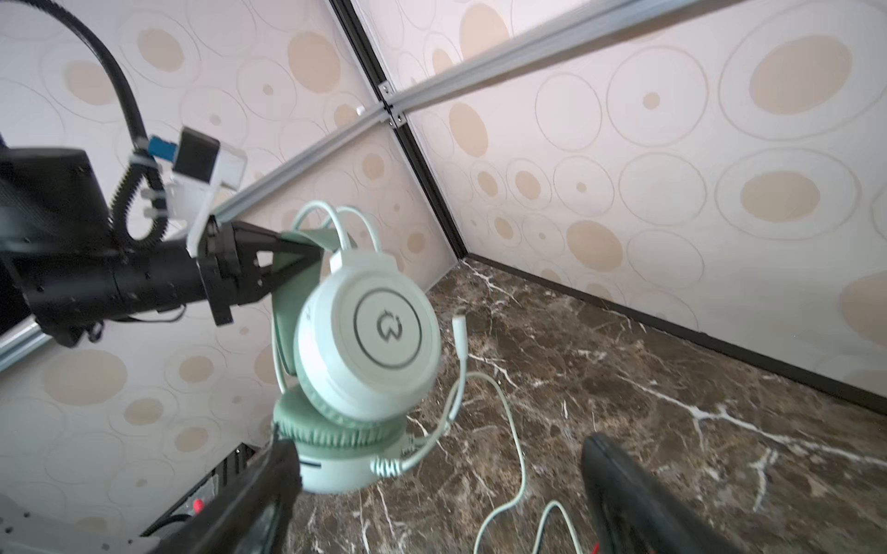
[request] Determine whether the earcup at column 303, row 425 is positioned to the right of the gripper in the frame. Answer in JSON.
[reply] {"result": false}
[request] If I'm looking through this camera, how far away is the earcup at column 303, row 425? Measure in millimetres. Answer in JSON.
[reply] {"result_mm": 203}
